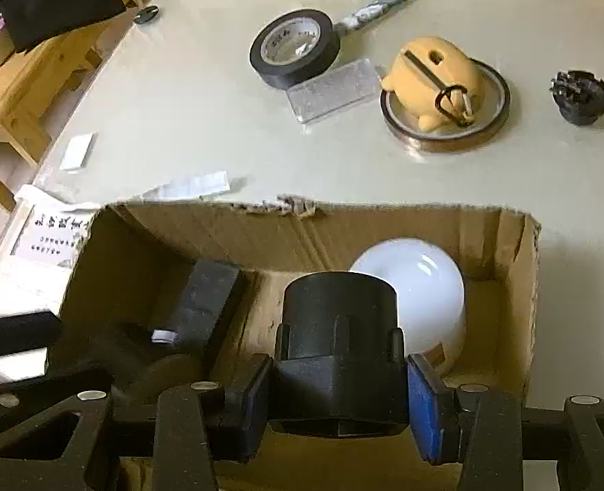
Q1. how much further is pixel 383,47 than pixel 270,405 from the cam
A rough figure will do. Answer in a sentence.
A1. The offset in depth of pixel 383,47 relative to pixel 270,405 is 10 in.

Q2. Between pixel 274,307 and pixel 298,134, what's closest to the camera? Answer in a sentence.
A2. Depth-wise, of pixel 274,307 and pixel 298,134, the nearer is pixel 274,307.

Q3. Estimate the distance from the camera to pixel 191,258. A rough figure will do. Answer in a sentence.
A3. The photo places pixel 191,258 at a depth of 12 in.

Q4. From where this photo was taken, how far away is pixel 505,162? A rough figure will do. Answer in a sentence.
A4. The depth of pixel 505,162 is 12 in.

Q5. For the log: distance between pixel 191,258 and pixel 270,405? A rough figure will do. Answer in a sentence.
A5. The distance of pixel 191,258 from pixel 270,405 is about 8 in.

